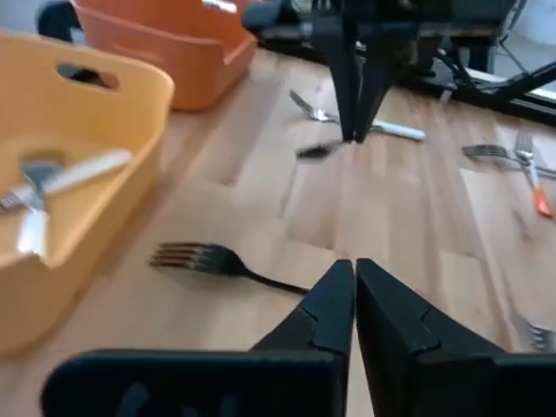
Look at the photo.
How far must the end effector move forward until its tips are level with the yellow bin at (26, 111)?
Approx. 19.7 centimetres
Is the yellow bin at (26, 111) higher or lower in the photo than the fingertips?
Higher
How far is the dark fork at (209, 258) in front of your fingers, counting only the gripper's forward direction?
Approx. 13.4 centimetres
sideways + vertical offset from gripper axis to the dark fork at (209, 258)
Left 8.9 centimetres, then down 6.3 centimetres
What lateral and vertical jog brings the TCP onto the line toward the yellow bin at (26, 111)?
Left 23.9 centimetres, then up 3.1 centimetres
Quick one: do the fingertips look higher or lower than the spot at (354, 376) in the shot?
Higher
